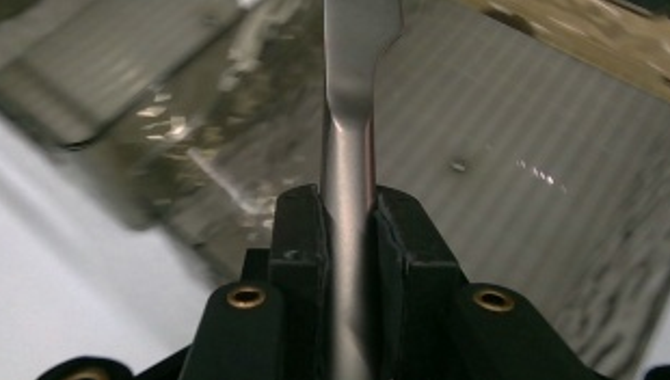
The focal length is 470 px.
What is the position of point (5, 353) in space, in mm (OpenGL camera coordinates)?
(-143, -71, -192)

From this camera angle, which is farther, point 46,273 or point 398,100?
point 398,100

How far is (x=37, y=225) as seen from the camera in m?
0.22

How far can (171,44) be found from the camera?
27.9 centimetres

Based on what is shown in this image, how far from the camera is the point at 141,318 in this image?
20.3 centimetres

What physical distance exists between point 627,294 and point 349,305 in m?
0.14

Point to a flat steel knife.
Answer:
[353,91]

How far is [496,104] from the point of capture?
0.27 m

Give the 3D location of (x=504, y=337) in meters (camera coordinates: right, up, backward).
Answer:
(0.022, -0.020, -0.064)

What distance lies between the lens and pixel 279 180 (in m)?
0.24

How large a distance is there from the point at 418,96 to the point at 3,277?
23.1 centimetres

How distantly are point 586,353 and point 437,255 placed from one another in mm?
132

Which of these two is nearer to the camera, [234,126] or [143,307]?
[143,307]

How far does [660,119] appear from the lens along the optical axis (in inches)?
10.55

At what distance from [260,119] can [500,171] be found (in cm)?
12.9

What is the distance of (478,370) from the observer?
0.06m

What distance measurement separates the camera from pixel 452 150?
0.25 metres
